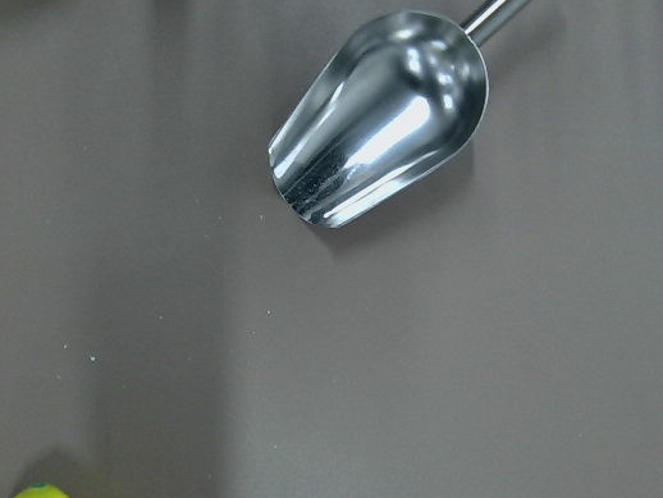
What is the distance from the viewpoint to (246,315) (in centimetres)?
38.8

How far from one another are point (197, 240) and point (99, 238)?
0.212 ft

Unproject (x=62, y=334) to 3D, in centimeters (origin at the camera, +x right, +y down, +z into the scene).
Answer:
(-17.6, 5.6, 38.4)

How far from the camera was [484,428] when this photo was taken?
38.5cm

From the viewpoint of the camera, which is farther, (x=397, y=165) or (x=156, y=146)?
(x=156, y=146)

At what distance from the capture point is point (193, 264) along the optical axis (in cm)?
39.0

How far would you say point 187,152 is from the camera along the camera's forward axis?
39.6 cm

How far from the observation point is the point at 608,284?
39.4 cm

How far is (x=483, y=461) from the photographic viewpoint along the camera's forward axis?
1.257 feet

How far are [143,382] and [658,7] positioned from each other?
0.429 m

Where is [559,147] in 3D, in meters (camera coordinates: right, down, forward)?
(0.153, -0.068, 0.400)

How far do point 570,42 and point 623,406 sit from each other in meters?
0.246

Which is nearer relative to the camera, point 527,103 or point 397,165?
point 397,165

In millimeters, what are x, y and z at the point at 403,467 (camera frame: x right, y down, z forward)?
(47, 143, 382)

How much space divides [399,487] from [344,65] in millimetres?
270

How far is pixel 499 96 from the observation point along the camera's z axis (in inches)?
15.82

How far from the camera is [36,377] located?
1.253 feet

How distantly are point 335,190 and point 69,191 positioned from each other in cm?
17.7

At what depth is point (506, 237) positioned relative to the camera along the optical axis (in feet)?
1.296

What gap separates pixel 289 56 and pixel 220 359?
0.207 meters
